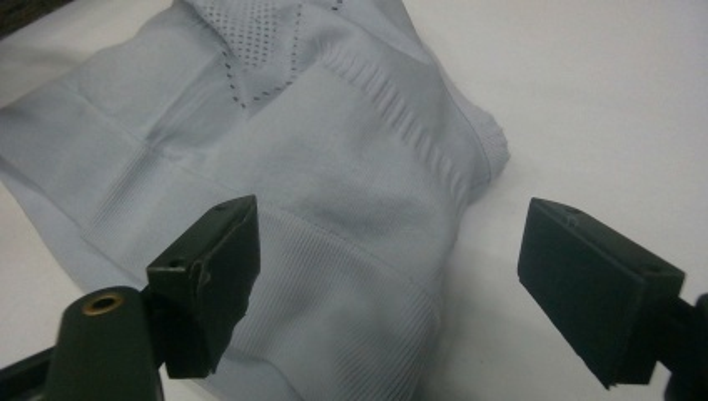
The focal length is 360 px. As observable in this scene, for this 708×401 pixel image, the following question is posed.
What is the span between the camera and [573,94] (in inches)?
9.10

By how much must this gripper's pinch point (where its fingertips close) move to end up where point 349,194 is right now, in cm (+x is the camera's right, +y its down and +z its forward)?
(-1.1, -0.9, 6.1)

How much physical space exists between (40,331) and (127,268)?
0.136 ft

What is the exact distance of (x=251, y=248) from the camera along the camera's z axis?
94 millimetres

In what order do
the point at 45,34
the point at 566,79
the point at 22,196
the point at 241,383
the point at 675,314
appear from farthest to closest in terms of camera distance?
the point at 45,34 → the point at 566,79 → the point at 22,196 → the point at 241,383 → the point at 675,314

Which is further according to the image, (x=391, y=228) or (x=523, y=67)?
(x=523, y=67)

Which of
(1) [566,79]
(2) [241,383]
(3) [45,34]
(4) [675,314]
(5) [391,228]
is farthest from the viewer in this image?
(3) [45,34]

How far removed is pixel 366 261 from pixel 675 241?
0.467 feet

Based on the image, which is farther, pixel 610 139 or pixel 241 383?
pixel 610 139

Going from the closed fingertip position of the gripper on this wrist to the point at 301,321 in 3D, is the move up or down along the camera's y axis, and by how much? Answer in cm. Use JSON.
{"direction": "down", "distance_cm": 4.2}

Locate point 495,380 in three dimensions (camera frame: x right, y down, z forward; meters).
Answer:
(0.054, 0.068, 0.137)

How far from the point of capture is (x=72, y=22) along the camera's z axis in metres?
0.337

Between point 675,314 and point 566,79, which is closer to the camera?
point 675,314

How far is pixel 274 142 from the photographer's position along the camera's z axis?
190 millimetres

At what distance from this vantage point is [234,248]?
3.28 inches

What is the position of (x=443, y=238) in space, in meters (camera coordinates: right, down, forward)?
(0.042, 0.018, 0.171)

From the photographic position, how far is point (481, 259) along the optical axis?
0.167 meters

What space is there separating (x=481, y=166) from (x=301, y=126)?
0.319ft

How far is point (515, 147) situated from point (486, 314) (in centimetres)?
10.2

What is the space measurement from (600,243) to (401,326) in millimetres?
85

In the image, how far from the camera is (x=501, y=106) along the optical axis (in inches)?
9.02

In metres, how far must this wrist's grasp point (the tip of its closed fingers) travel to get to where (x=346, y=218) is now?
0.060

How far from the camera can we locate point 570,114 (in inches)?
8.67

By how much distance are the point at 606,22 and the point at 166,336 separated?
354mm

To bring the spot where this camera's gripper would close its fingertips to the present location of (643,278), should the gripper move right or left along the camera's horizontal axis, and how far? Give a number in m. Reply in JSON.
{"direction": "right", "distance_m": 0.041}

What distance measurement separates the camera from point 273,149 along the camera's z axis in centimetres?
18.9

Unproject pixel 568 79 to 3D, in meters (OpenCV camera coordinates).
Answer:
(0.144, -0.081, 0.241)
